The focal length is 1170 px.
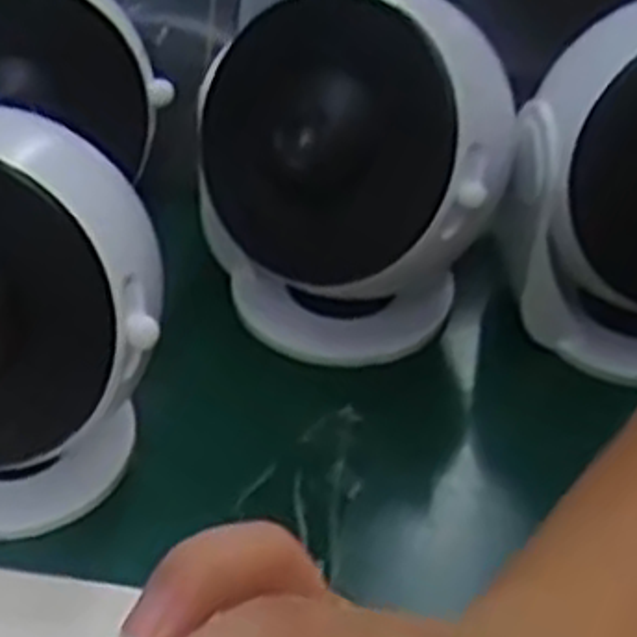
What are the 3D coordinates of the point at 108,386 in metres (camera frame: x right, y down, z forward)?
(-0.061, 0.020, 0.338)

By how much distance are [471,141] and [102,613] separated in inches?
7.45

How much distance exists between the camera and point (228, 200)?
0.423 meters

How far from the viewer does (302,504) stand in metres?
0.388

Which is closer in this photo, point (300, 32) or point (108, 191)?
point (108, 191)

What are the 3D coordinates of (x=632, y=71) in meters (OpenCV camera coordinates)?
(0.098, -0.077, 0.382)

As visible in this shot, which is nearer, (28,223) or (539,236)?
(28,223)

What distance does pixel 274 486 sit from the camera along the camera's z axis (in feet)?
1.286

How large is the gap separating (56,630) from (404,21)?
222 mm

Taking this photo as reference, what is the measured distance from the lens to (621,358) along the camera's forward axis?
17.29 inches

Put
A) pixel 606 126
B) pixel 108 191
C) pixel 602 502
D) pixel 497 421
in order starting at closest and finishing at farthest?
pixel 602 502 < pixel 108 191 < pixel 606 126 < pixel 497 421

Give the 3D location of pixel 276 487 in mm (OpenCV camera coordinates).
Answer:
(-14, 57, 391)

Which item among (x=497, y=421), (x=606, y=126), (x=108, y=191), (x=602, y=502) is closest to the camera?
(x=602, y=502)

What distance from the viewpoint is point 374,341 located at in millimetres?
441

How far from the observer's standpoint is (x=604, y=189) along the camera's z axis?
0.387 m

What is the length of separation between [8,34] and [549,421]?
244 millimetres

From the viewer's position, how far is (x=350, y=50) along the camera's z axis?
0.391 m

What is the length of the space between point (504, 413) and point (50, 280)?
7.06 inches

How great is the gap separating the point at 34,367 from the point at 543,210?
0.177m

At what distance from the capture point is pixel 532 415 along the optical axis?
16.87 inches

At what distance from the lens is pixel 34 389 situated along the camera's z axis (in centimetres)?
33.9

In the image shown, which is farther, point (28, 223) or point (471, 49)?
point (471, 49)

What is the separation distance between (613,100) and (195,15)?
0.649ft
